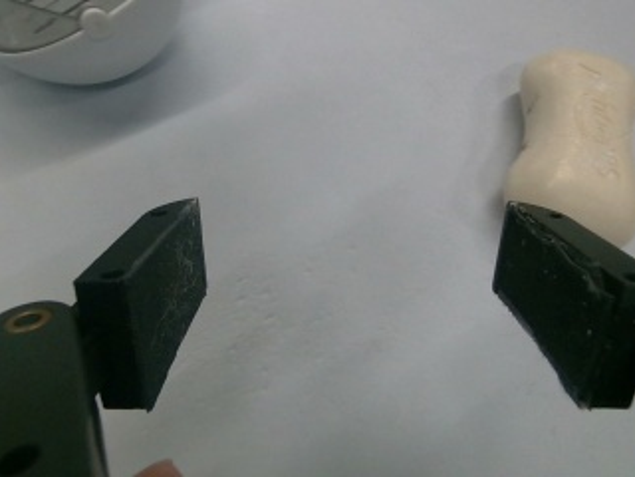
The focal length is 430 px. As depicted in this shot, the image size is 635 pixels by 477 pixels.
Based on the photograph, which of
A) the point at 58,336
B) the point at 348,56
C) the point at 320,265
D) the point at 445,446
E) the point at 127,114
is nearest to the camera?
the point at 58,336

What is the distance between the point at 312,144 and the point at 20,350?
0.468 ft

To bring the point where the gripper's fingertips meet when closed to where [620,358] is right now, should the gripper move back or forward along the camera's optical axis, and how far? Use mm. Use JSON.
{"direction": "back", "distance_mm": 34}

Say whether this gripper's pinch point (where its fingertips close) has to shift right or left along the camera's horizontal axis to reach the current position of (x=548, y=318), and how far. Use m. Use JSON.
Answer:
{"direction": "right", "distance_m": 0.041}

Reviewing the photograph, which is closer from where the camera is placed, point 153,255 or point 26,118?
point 153,255

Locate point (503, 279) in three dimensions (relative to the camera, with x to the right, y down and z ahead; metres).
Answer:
(0.046, 0.010, 0.105)

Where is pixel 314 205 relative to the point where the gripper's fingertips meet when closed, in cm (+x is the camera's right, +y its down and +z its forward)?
(-0.7, -0.9, 6.8)

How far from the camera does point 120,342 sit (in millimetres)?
75

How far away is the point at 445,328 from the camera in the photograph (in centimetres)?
15.9

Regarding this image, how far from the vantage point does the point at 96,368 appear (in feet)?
0.24

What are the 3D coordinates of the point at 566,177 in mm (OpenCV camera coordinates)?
(91, -22, 156)

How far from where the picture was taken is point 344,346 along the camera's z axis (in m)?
0.15

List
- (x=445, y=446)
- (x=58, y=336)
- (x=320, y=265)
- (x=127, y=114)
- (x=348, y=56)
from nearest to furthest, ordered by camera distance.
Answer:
1. (x=58, y=336)
2. (x=445, y=446)
3. (x=320, y=265)
4. (x=127, y=114)
5. (x=348, y=56)

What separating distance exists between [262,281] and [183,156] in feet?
0.21

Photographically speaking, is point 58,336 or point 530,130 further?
point 530,130

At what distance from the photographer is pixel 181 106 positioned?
0.19 meters

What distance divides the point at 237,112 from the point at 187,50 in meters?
0.04

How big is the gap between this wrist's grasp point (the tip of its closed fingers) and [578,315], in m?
0.05

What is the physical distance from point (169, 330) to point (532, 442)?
0.13 meters

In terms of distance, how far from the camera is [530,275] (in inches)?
3.66

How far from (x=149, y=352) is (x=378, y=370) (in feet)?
0.30

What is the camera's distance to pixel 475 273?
17.0 centimetres

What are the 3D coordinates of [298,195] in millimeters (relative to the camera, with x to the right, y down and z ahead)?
(-8, -17, 177)

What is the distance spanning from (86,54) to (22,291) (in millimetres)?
87

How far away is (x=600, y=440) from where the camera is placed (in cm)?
14.8

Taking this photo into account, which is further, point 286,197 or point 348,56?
point 348,56

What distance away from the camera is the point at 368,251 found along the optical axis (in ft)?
0.56
